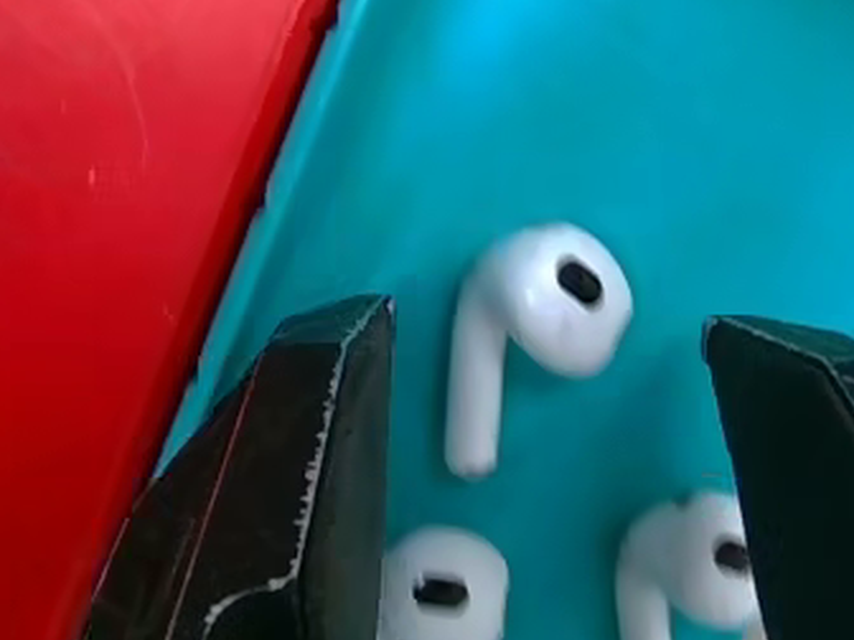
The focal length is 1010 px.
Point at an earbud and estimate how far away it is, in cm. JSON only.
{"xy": [522, 318], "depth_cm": 10.2}
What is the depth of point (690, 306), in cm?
11.4
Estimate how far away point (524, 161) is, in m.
0.111
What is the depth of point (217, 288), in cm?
10.7
